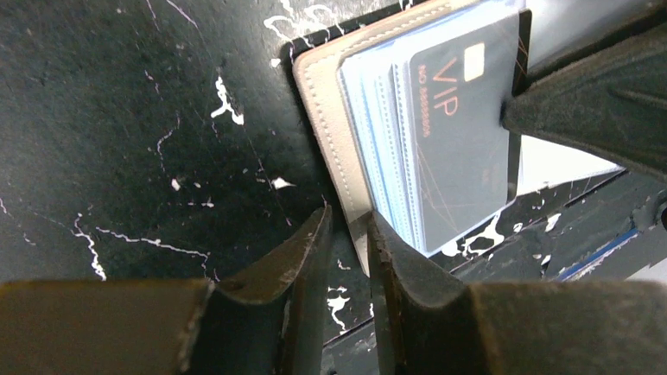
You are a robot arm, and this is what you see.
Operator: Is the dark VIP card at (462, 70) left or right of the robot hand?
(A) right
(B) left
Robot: A
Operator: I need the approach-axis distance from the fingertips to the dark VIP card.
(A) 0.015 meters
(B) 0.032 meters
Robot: B
